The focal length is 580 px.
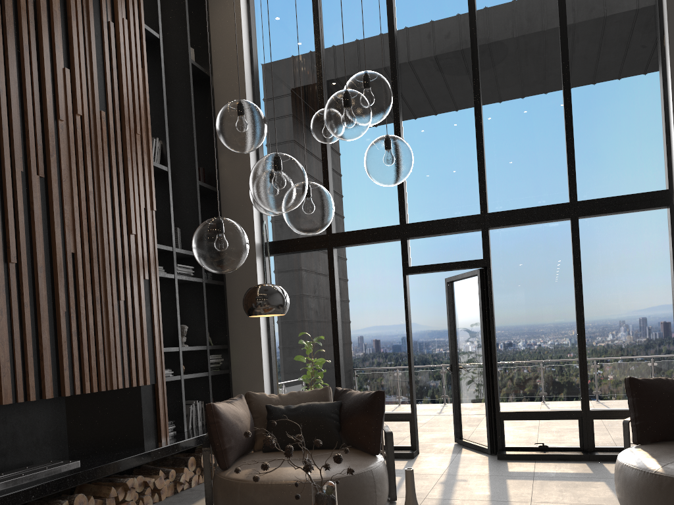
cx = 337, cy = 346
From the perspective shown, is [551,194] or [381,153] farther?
[551,194]

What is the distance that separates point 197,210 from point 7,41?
258 cm

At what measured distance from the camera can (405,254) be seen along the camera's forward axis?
20.4ft

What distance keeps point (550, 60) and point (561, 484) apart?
13.6 feet

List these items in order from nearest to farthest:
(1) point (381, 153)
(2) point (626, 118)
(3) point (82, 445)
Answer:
(1) point (381, 153) → (3) point (82, 445) → (2) point (626, 118)

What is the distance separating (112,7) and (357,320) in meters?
3.77

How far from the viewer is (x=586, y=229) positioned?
5.70m

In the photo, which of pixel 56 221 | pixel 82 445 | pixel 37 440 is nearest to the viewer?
pixel 56 221

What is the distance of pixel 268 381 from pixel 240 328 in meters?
0.71

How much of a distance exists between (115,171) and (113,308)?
1177mm

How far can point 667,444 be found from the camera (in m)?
4.09

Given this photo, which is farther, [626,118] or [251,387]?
[251,387]

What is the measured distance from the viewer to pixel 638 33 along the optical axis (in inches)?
217

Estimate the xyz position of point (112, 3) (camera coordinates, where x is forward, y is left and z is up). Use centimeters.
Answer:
(502, 195, 299)

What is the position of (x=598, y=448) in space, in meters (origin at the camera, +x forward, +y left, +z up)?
(5.66, -2.57, -1.01)

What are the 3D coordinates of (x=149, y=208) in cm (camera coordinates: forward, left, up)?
(531, 173, 127)

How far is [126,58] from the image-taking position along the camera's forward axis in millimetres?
5109

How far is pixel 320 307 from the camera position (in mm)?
6705

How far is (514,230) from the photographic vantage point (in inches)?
234

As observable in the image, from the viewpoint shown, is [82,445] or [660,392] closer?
[660,392]

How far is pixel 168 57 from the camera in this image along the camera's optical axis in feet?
21.1

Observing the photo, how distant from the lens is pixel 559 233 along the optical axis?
5789 mm

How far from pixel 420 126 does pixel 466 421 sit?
10.9 feet
